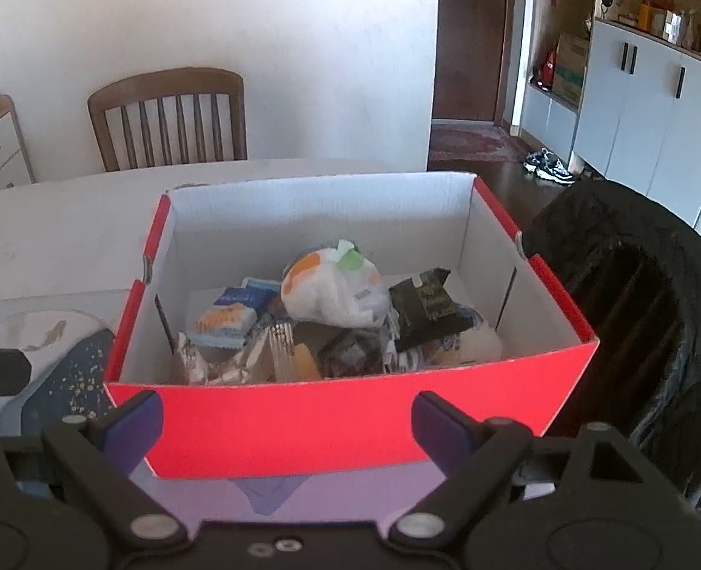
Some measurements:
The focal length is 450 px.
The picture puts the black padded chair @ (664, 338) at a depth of 53.9 cm.
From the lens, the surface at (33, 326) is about 36.8 cm away.
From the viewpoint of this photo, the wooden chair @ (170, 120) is 116.7 cm away.
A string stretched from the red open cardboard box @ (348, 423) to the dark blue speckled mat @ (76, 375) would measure 24.9 cm.
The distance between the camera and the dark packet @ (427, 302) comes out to 31.1 cm.
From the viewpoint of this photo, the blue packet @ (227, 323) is 31.6 cm away.
